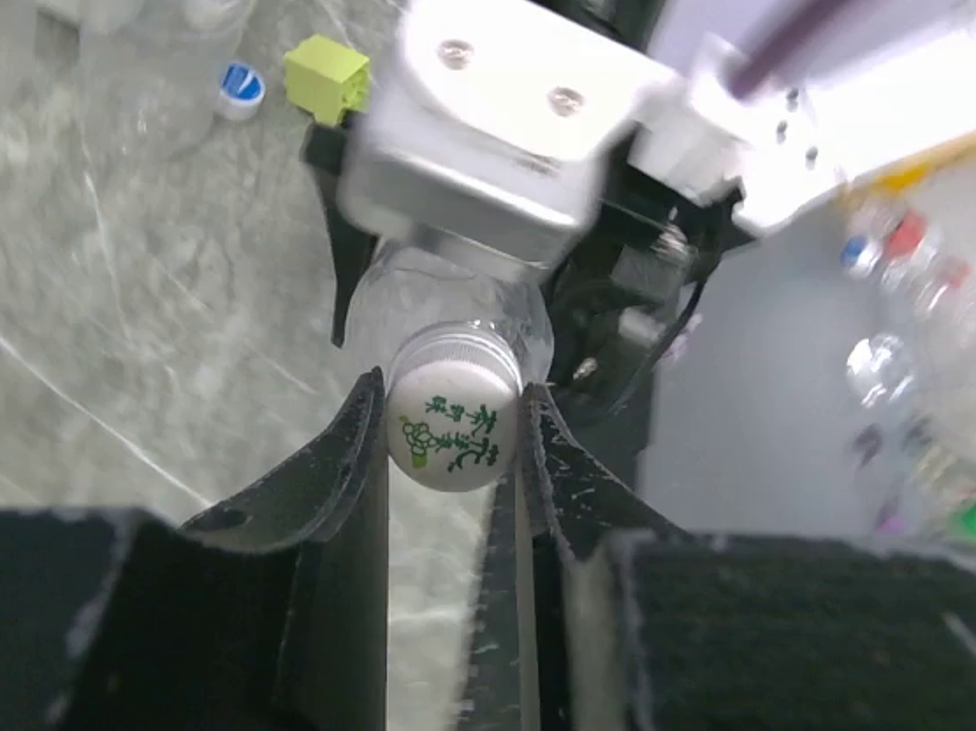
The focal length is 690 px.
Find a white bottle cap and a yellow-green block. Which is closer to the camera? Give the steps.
White bottle cap: pixel (454, 383), depth ~ 12.8 cm
Yellow-green block: pixel (326, 72), depth ~ 39.6 cm
Depths: 12.8 < 39.6
Closer to the camera: white bottle cap
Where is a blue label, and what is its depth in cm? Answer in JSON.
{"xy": [243, 81], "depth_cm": 39.1}
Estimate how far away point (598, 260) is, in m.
0.189
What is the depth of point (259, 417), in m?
0.349
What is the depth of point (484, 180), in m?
0.110
